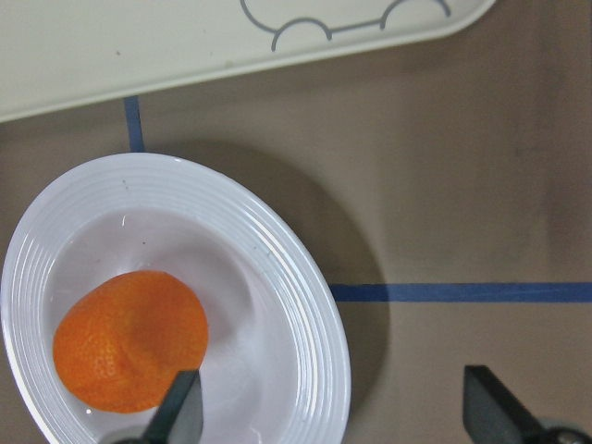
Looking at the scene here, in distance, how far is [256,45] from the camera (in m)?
0.221

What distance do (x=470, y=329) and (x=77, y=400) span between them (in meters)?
0.245

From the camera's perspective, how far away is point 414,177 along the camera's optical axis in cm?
21.1

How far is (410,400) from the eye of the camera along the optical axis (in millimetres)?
231

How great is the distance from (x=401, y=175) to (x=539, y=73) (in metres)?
0.074

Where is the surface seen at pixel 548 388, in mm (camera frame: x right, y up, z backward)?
(121, -83, -209)

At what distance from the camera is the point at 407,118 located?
0.679ft

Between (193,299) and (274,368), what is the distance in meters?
0.060

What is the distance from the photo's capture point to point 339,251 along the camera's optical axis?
0.228 metres

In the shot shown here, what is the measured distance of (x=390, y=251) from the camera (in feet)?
0.723

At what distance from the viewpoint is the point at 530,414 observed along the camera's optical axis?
112mm

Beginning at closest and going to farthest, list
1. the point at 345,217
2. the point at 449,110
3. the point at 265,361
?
the point at 449,110, the point at 345,217, the point at 265,361

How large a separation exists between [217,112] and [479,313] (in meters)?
0.173

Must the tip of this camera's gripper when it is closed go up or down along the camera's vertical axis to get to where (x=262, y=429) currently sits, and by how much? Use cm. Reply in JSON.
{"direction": "down", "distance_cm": 6.1}

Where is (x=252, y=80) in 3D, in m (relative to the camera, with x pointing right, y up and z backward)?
(-0.026, 0.073, -0.226)

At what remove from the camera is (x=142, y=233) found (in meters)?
0.249

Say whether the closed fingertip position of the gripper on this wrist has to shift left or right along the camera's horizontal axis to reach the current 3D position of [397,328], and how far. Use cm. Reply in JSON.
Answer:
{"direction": "right", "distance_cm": 4.0}

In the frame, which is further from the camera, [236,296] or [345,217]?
[236,296]

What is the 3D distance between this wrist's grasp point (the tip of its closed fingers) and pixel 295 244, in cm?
6.5

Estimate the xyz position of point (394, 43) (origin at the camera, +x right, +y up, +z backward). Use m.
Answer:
(0.043, 0.082, -0.199)

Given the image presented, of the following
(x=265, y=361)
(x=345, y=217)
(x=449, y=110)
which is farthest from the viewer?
(x=265, y=361)

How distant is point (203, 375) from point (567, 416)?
0.656 ft

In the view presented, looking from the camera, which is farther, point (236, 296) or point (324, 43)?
point (236, 296)

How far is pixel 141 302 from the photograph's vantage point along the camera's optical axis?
0.211 metres

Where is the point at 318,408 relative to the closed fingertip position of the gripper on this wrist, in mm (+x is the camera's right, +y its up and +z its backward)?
(-2, -39, -63)

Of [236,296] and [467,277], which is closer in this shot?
[467,277]
